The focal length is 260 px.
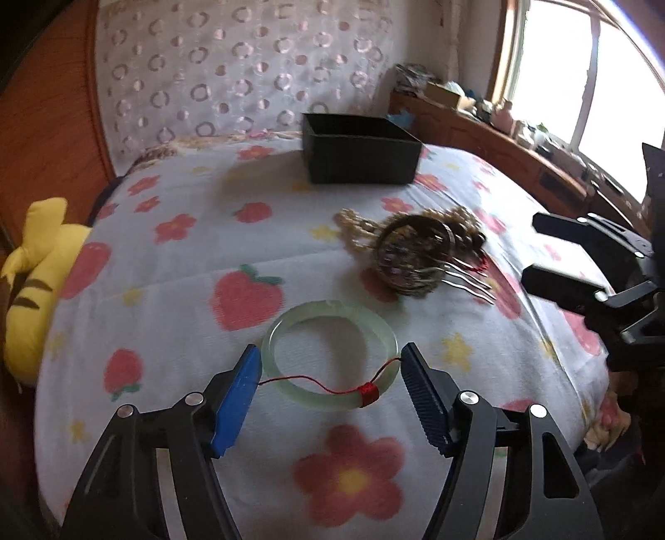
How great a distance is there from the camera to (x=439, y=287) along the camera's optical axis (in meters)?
0.18

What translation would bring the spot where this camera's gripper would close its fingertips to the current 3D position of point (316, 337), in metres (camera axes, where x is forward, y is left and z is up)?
(0.015, 0.009, 0.003)

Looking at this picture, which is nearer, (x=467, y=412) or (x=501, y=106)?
(x=467, y=412)

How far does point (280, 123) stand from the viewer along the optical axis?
1.76 metres

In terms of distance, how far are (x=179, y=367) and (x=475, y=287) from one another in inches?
8.50

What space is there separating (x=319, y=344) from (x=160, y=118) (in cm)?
217.0

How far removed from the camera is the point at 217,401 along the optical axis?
0.239 ft

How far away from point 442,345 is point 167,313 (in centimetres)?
17.9

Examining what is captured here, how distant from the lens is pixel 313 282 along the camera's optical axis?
0.17m

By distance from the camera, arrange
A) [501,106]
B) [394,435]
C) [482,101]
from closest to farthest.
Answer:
[394,435] → [501,106] → [482,101]

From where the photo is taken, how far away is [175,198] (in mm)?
237

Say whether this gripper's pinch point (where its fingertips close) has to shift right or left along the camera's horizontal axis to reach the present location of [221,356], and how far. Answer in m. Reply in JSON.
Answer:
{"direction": "left", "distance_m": 0.062}

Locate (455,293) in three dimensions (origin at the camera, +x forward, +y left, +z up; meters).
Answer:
(0.177, -0.093, -0.008)

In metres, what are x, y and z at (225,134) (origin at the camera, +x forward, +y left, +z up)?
(1.655, 0.850, 1.176)

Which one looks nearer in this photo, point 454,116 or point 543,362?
point 543,362

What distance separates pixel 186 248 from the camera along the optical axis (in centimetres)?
18.5

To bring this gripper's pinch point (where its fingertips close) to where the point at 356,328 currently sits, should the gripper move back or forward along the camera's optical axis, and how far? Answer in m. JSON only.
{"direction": "forward", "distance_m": 0.021}

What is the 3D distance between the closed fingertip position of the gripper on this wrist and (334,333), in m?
0.02

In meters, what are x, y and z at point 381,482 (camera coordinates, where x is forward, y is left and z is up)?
(0.093, -0.023, -0.096)

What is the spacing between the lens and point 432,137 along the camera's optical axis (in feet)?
5.11

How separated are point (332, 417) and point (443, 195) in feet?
0.91

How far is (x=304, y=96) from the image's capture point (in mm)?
1638

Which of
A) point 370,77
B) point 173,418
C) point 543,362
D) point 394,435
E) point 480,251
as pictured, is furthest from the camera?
point 370,77

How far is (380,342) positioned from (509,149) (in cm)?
151.6

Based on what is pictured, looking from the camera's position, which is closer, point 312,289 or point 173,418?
point 173,418

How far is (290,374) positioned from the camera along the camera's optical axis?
12.9 cm

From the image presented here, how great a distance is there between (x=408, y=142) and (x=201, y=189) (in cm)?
23.6
